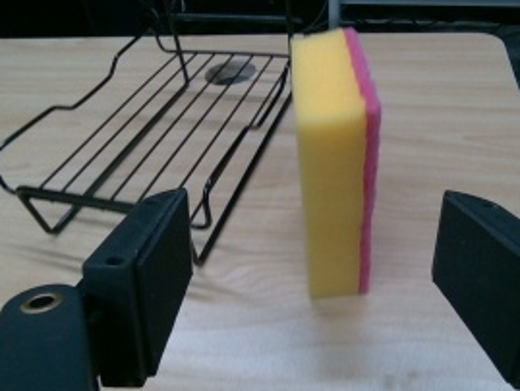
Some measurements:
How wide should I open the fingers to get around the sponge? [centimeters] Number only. 2.8
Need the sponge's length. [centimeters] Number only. 12.3
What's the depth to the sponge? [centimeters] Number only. 15.3
